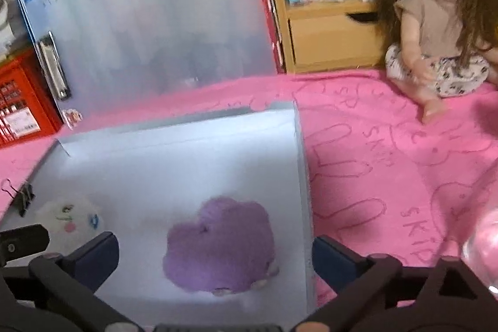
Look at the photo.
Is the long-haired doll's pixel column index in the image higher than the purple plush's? Yes
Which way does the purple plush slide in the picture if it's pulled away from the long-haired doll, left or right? Left
